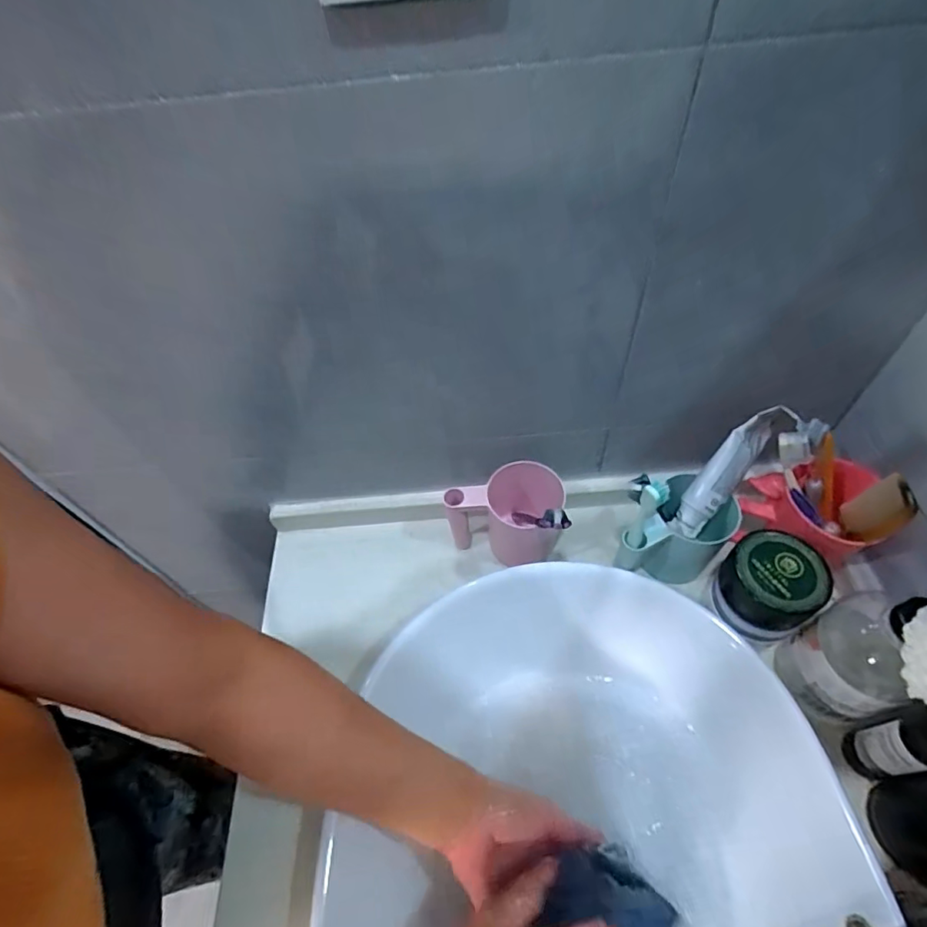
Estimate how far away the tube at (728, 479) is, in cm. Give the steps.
Opposite edges: (787, 407), (672, 527)
Actual size: about 15.2 cm
Size in the image = sqrt((787 - 672)^2 + (527 - 407)^2) = 166 px
Focal length: about 520 px
Distance = focal length * actual size / size in the image = 520 * 15.2 / 166 = 47.6 cm
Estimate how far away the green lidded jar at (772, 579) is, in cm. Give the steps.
Opposite edges: (728, 626), (809, 545)
Actual size: about 10.0 cm
Size in the image = sqrt((809 - 728)^2 + (626 - 545)^2) = 115 px
Distance = focal length * actual size / size in the image = 520 * 10.0 / 115 = 45.2 cm
